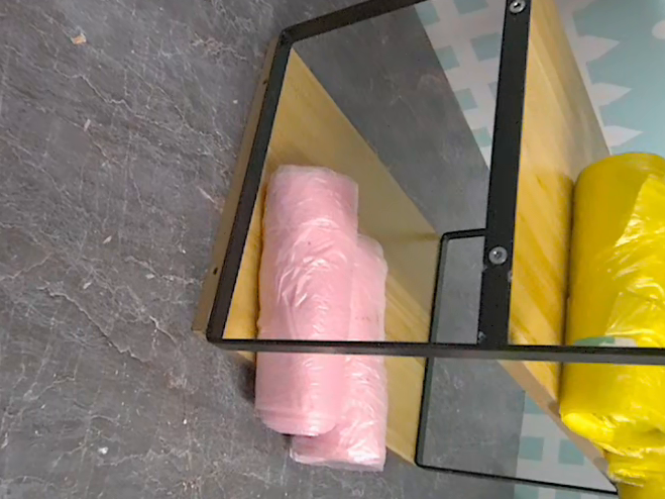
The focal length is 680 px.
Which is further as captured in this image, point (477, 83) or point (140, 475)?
point (477, 83)

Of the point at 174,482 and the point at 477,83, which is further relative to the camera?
the point at 477,83

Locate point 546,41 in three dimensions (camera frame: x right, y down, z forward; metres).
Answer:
(0.108, -0.101, 0.368)

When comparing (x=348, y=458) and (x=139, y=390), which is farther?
(x=348, y=458)

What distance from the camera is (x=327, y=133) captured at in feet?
1.61

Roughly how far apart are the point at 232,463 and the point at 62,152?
0.20 metres

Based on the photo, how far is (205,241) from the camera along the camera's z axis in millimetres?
388

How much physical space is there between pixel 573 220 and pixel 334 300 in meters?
0.14

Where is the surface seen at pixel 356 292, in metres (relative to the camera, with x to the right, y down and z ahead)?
(0.012, 0.025, 0.429)

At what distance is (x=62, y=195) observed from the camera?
304 millimetres

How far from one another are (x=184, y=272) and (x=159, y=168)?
5.6cm

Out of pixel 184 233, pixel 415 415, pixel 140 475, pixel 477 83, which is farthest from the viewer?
pixel 477 83

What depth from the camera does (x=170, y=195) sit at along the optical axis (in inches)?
14.38

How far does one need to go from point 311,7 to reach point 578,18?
0.31 m

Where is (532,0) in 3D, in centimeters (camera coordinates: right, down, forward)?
(9.6, -11.6, 34.9)

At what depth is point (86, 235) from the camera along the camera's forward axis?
0.31 m

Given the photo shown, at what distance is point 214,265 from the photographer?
39.3 cm

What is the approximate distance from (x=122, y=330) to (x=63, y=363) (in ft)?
0.13

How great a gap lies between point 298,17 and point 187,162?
16.5 centimetres

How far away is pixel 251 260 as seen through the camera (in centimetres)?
40.3

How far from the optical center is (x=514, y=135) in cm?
32.0

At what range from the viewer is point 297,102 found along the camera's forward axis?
455 millimetres

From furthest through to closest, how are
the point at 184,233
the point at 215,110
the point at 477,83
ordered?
the point at 477,83 → the point at 215,110 → the point at 184,233
